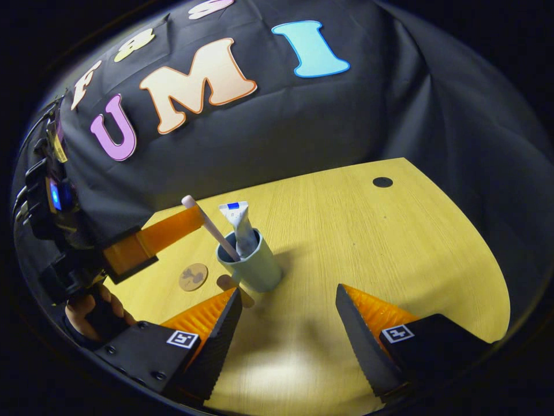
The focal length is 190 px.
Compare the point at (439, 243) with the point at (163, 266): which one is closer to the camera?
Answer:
point at (439, 243)
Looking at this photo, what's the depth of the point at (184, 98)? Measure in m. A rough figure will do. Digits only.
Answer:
0.43
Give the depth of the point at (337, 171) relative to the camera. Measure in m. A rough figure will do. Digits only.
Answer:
0.56
